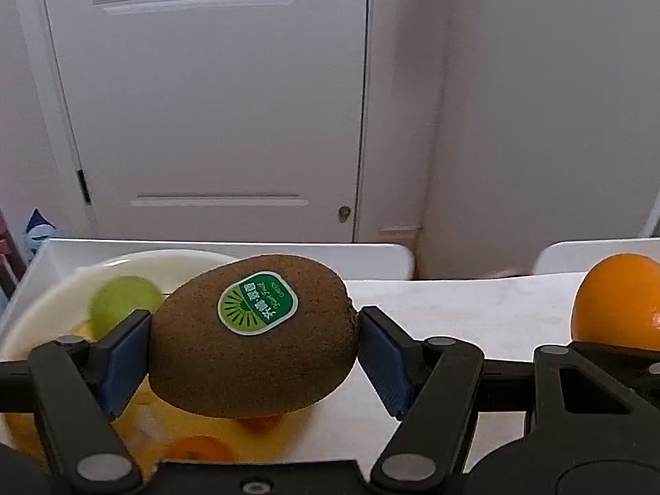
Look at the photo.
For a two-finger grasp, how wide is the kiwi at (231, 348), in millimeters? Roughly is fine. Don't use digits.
fifty-five millimetres
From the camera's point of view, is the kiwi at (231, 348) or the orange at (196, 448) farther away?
the orange
